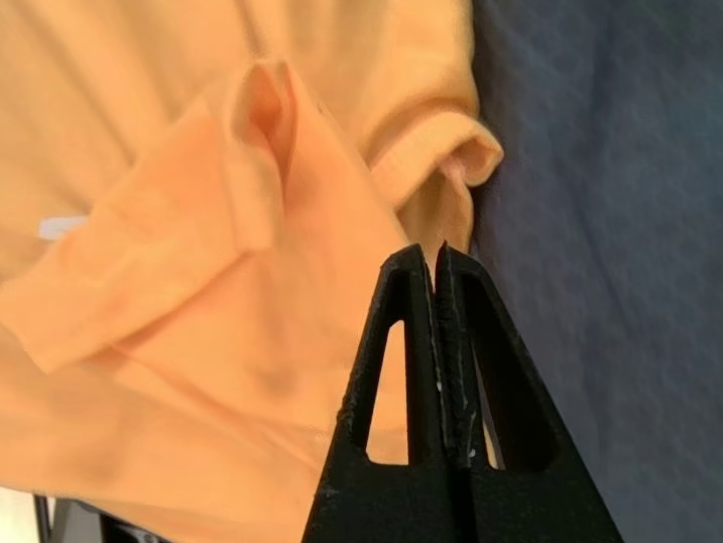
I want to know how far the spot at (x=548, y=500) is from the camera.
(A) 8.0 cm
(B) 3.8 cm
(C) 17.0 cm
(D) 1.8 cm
(A) 8.0 cm
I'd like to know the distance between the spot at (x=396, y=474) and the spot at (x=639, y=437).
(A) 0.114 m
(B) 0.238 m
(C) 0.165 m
(C) 0.165 m
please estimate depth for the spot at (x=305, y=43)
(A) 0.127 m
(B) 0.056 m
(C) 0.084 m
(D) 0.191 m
(D) 0.191 m
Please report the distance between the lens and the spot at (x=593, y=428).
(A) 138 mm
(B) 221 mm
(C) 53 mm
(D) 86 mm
(B) 221 mm
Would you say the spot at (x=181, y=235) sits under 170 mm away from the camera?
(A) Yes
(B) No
(B) No
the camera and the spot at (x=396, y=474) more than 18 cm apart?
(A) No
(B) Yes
(A) No
